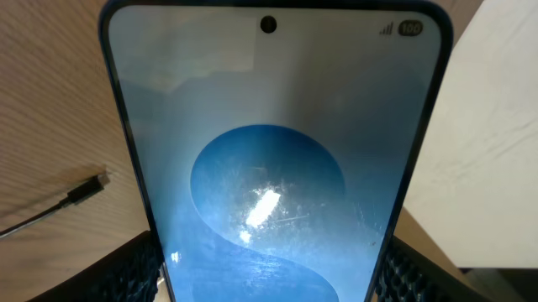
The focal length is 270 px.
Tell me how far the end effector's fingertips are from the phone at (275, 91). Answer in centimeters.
5.5

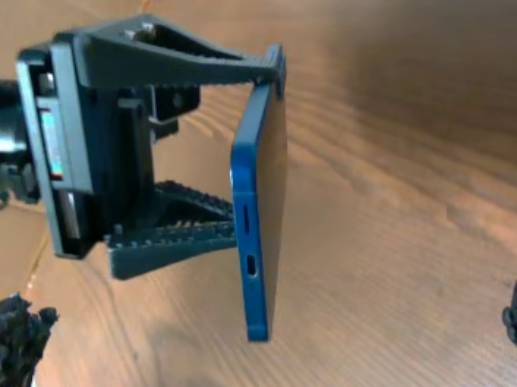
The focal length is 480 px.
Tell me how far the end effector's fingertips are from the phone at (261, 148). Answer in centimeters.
6.6

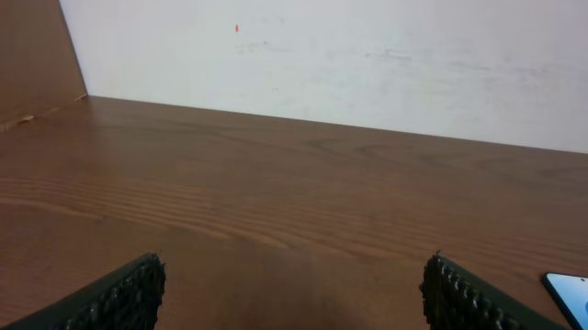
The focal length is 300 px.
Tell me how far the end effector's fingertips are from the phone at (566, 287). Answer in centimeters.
34.3

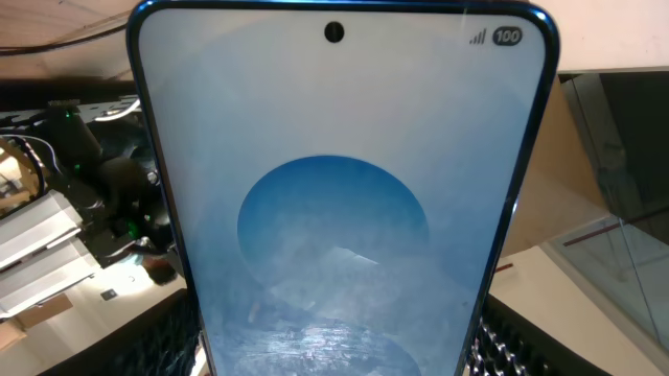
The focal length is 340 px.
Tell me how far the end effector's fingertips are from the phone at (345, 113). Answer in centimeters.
5.5

